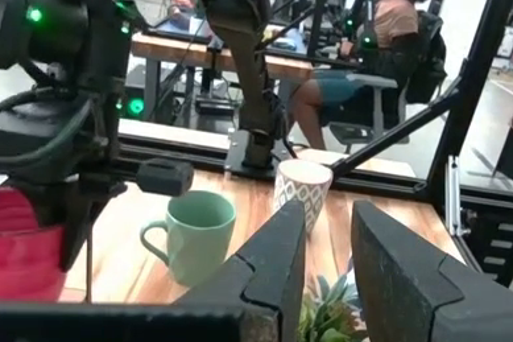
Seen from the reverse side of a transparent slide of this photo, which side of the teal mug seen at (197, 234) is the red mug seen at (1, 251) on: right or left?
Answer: right
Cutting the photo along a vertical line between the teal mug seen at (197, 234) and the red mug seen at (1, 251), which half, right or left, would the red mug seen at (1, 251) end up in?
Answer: left
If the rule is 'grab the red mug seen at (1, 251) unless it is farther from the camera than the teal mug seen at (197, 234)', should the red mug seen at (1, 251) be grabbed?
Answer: yes
